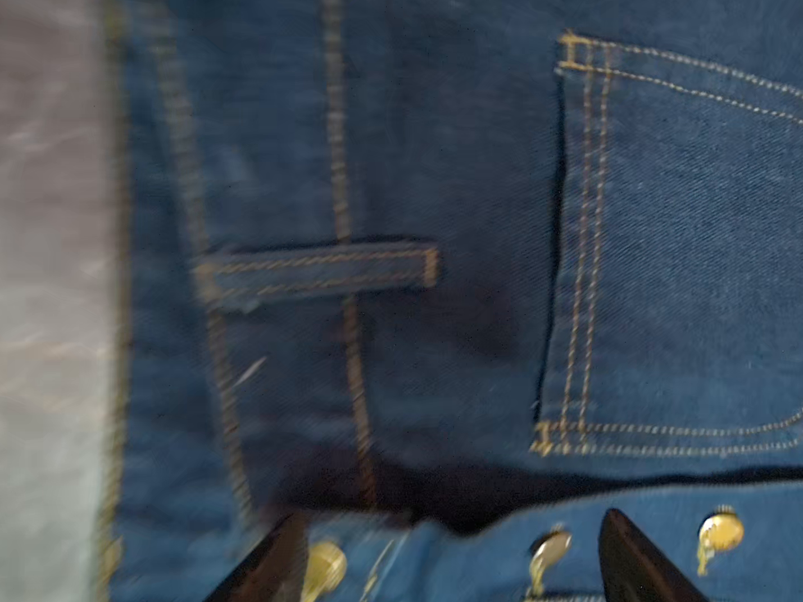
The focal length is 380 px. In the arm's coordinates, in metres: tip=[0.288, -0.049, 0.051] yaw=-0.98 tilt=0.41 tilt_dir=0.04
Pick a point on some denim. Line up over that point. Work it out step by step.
Denim: at (548, 245)
Going straight down, the gripper lands at: (426, 464)
Error right in the picture ~ 0.041 m
Error up in the picture ~ 0.068 m
Picture right, in the arm's axes = (cos(yaw), sin(yaw)) = (cos(-0.98), sin(-0.98)) = (0.557, -0.830)
Picture up, in the arm's axes = (-sin(yaw), cos(yaw)) = (0.830, 0.557)
Move = error right * picture right + error up * picture up = 0.041 * (0.557, -0.830) + 0.068 * (0.830, 0.557) = (0.079, 0.004) m
Goal = tip + move = (0.288, -0.049) + (0.079, 0.004) = (0.367, -0.045) m
Distance to move = sqrt(0.079**2 + 0.004**2) = 0.079 m
Already lined up (within 0.02 m)? 0.079 >= 0.02, so no
